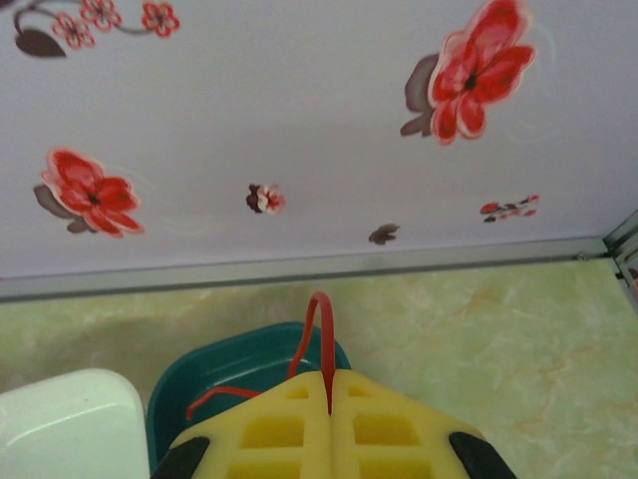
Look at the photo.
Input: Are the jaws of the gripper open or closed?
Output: Closed, or very nearly so.
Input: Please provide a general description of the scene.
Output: A yellow gripper with black parts at its sides is positioned above a green, marble-patterned surface, with a red cord at its tips. A teal container and a white container rest on the surface, and a pale panel decorated with red flowers and dark leaves stands behind them.
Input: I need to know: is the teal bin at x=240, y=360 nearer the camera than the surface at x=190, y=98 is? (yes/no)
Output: No.
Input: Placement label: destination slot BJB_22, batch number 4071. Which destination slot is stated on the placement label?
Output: The stated destination slot is BJB_22.
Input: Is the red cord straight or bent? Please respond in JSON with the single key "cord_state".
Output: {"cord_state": "bent"}
